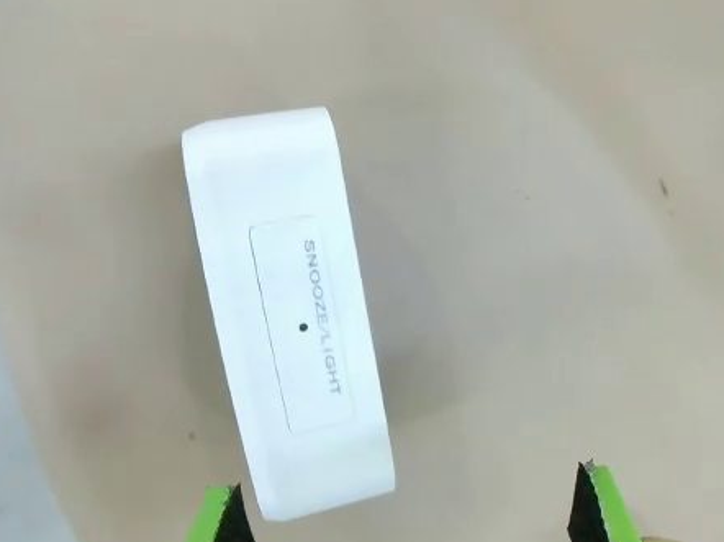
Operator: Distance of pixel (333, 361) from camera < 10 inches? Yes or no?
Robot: yes
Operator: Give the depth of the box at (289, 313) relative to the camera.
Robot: approximately 17.6 centimetres
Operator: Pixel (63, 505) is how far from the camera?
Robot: approximately 24.0 centimetres
